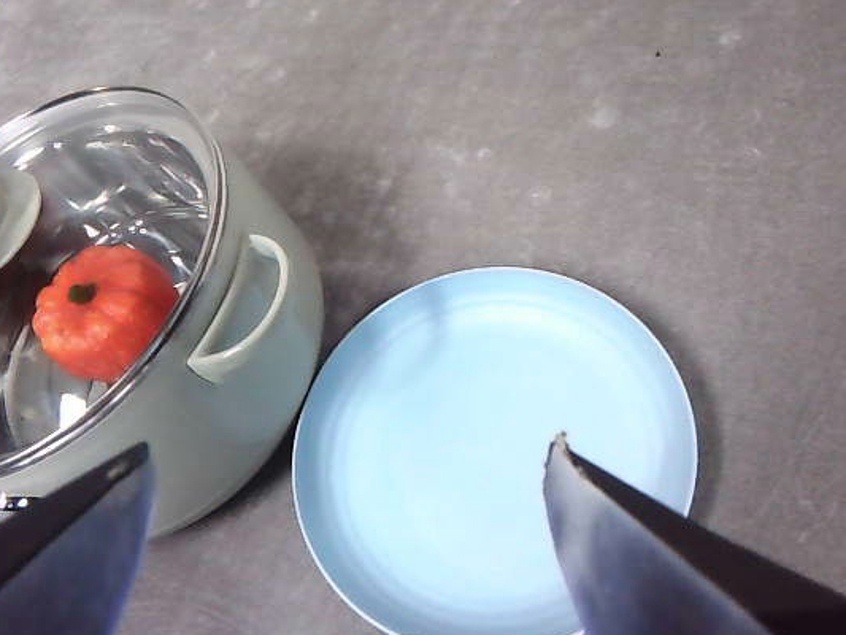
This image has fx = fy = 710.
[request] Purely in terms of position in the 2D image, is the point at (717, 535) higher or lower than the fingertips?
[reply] The point at (717, 535) is lower in the 2D image.
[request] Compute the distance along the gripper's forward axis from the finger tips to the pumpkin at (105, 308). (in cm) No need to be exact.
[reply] That'd be 25 cm.
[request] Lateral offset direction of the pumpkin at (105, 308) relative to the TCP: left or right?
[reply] For the pumpkin at (105, 308), it's left.
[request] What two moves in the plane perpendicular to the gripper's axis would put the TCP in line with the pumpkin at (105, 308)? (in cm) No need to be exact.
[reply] Go 13 cm left and 6 cm down.
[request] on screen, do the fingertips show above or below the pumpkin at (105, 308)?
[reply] The fingertips appear below the pumpkin at (105, 308) in the picture.
